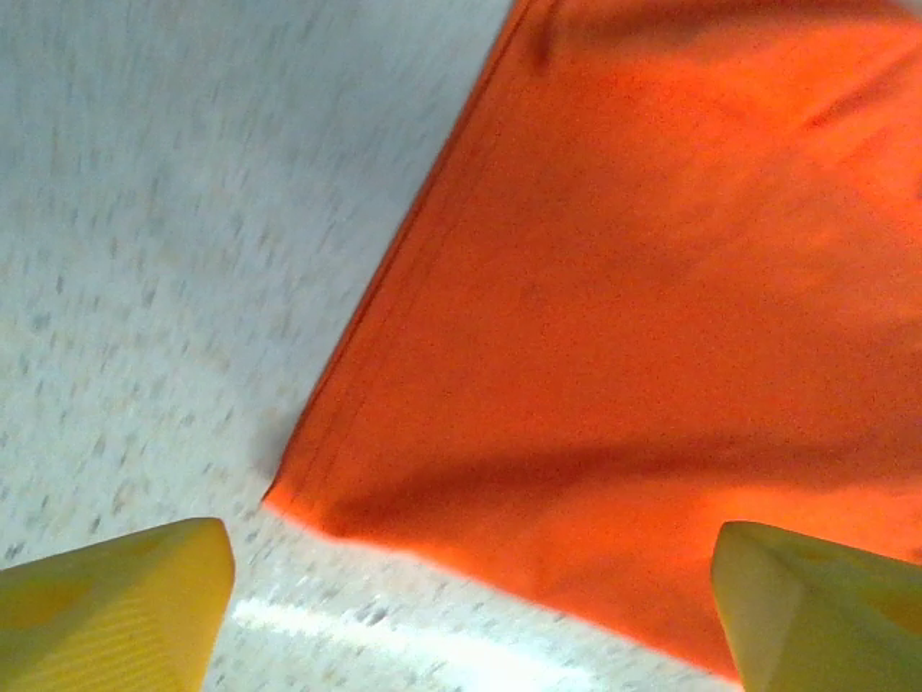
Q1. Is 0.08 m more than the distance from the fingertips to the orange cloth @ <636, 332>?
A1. no

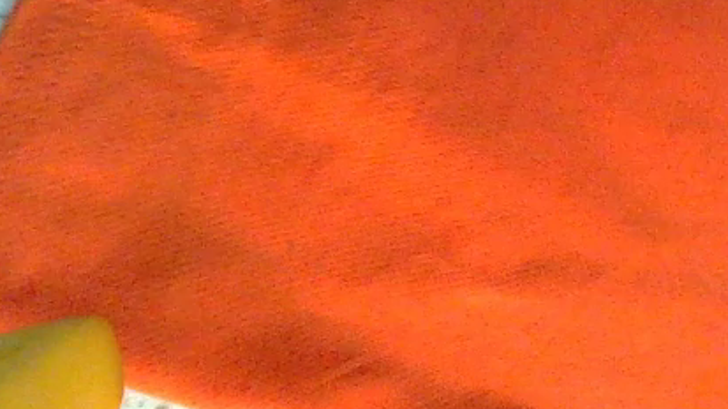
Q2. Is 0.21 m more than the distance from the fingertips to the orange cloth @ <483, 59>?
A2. yes

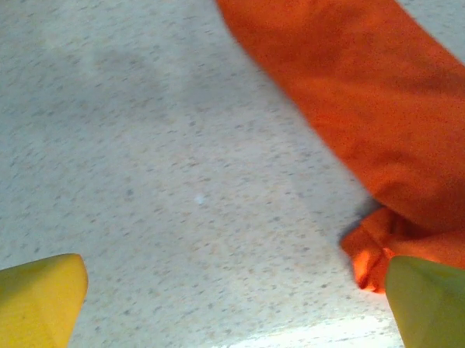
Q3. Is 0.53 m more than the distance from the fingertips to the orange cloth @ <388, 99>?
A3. yes

